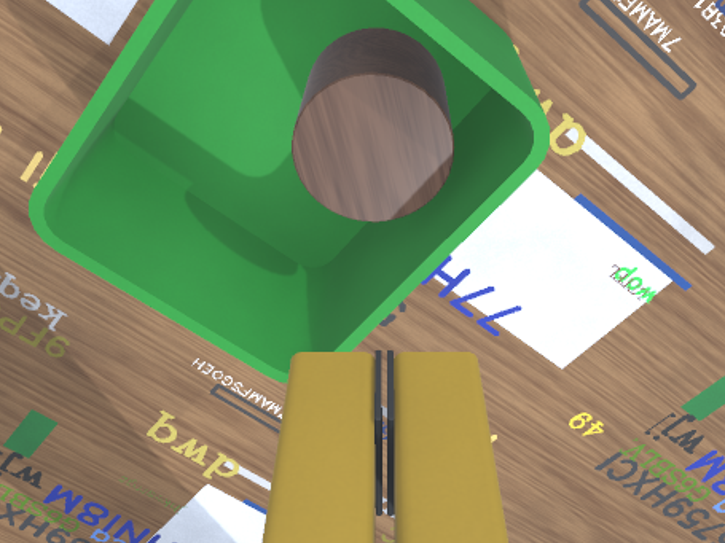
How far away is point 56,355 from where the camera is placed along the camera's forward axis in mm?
281

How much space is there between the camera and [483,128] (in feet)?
0.668

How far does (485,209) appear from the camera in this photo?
17.8 centimetres

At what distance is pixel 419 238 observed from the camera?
197mm

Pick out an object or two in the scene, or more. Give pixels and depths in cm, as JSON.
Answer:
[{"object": "cylinder", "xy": [373, 126], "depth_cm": 18.3}, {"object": "bin", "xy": [227, 115], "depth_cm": 22.3}]

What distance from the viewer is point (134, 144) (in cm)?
23.0

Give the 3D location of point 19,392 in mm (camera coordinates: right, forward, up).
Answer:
(-129, 292, -45)

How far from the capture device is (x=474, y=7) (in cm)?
20.2

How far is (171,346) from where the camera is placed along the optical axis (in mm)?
277

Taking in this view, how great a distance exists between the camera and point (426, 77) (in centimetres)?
18.7
